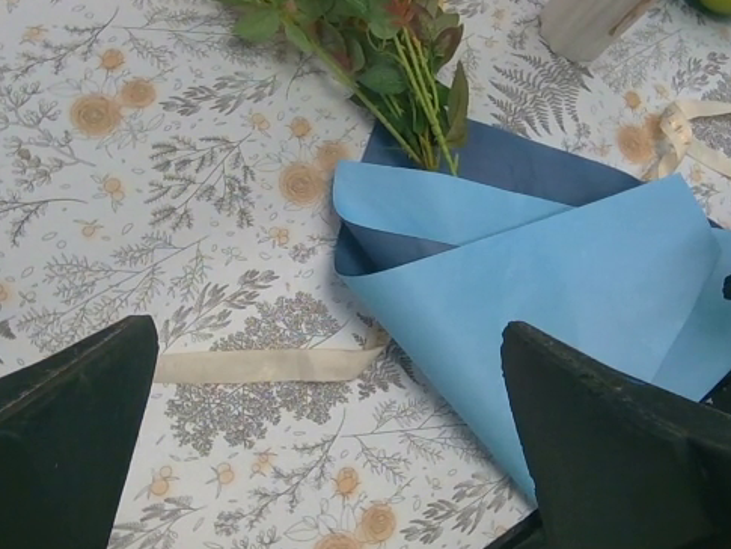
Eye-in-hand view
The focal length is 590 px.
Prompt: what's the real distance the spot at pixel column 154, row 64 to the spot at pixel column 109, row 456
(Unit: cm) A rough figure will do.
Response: Looks like 47 centimeters.

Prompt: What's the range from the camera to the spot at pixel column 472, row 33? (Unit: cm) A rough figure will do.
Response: Its depth is about 62 centimeters.

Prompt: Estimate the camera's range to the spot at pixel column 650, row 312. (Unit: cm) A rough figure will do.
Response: Depth: 53 centimeters.

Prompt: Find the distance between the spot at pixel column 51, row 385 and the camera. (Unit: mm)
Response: The depth is 94 millimeters.

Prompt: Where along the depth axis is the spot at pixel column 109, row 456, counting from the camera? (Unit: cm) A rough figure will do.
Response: Roughly 12 centimeters.

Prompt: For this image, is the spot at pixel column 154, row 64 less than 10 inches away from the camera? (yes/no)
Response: no

